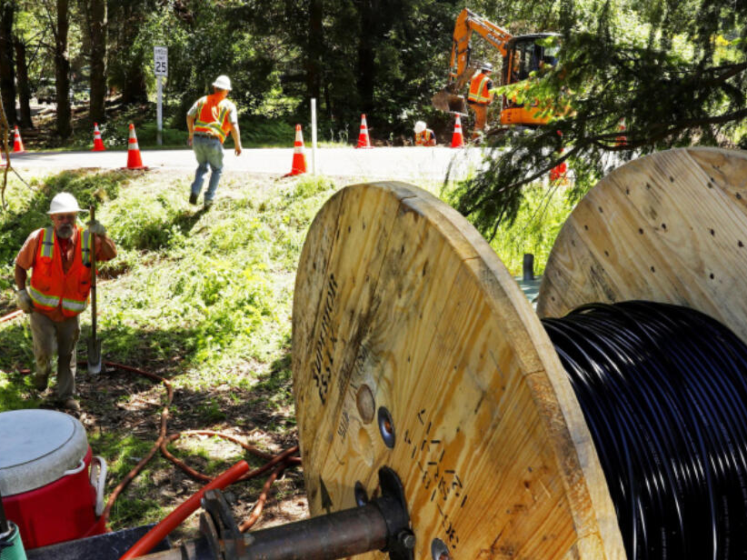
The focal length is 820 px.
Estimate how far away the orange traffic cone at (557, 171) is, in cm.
559.8
